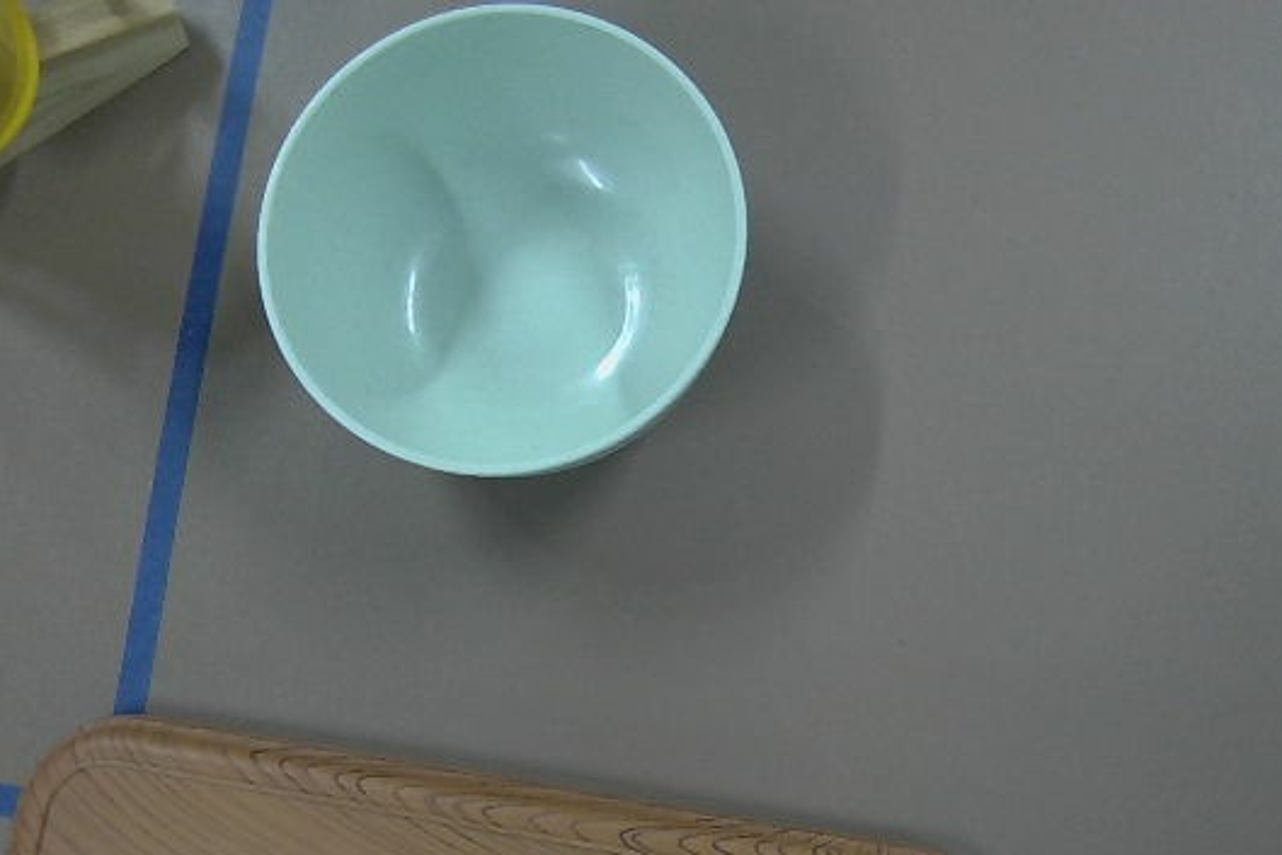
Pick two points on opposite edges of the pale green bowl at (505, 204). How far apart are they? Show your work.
Physical span ≈ 13.4 cm
Opposite edges: (260, 239), (745, 239)
Span in pixels = 745 − 260 = 485 px
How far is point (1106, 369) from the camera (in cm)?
35.2
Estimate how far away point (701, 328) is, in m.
0.32
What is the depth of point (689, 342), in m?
0.32
